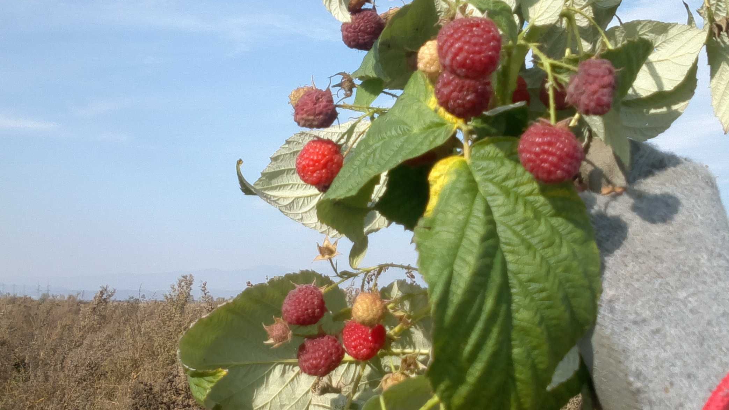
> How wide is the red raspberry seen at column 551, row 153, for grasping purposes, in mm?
around 20 mm
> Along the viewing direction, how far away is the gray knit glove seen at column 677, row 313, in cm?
around 30.1 cm
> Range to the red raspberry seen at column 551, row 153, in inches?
around 10.7 in
